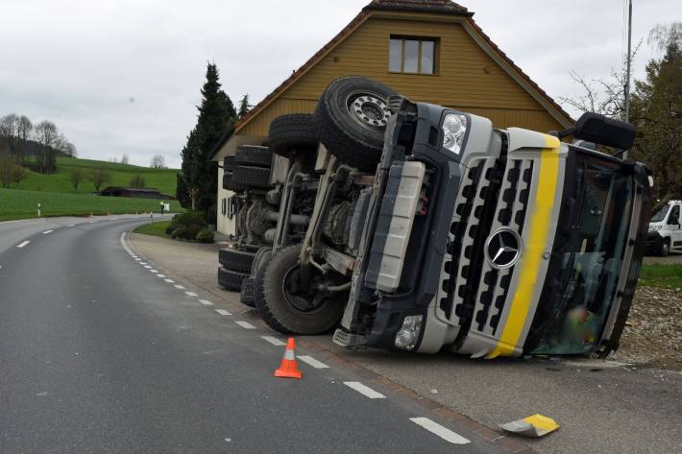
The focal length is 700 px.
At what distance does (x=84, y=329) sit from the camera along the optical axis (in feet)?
26.0

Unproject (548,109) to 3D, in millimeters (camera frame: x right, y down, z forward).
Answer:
(6722, -3788, 22547)

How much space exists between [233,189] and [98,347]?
4.88 meters

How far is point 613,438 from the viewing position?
4.47 metres

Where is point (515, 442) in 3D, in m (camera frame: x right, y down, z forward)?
(1.07, 1.33, 4.30)

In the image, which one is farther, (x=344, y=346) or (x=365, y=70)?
(x=365, y=70)

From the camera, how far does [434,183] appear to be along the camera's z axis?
240 inches

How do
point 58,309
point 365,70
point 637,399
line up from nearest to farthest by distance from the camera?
point 637,399
point 58,309
point 365,70

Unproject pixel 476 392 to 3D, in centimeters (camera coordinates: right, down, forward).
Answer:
(107, 131, 551)

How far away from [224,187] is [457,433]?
354 inches

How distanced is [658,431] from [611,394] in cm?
100

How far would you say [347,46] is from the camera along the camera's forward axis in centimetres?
2191

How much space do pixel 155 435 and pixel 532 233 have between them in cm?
356

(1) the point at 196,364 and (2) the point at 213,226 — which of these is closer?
(1) the point at 196,364

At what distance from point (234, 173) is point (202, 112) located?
39.8 metres

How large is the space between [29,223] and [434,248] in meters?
42.4

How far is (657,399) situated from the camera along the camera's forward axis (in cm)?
554

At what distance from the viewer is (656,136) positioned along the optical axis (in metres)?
15.4

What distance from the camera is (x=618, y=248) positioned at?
6496 millimetres

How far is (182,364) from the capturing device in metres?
6.27

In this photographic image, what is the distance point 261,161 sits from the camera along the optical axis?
10.6 m

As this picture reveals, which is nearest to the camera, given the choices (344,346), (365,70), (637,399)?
(637,399)

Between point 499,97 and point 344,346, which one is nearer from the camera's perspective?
point 344,346
